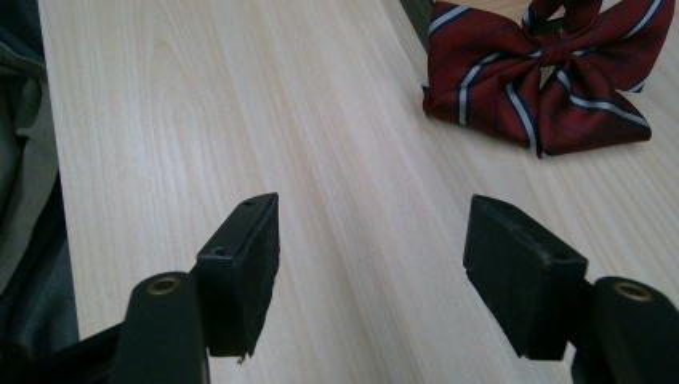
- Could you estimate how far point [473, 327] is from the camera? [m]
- Around 0.175 meters.
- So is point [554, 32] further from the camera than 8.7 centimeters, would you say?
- Yes
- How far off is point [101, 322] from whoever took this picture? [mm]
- Looks like 170 millimeters.
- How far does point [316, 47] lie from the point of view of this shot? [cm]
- Somewhere near 22.1 centimeters.
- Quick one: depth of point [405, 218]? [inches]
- 7.5 inches or so.
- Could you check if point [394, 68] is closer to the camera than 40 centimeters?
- Yes
